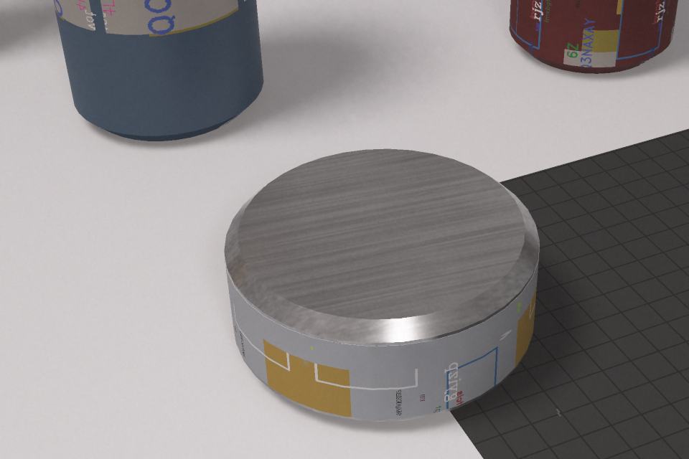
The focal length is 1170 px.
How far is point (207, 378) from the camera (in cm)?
32.0
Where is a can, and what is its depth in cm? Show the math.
Location: (382, 284)
Opposite edges: (228, 285), (536, 285)
Apparent size = 536 - 228 = 308 px
Physical size ≈ 8.0 cm
Distance = focal length · physical size / apparent size = 1170 · 8.0 / 308 = 30.4 cm
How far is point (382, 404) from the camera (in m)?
0.29
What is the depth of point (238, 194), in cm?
39.1
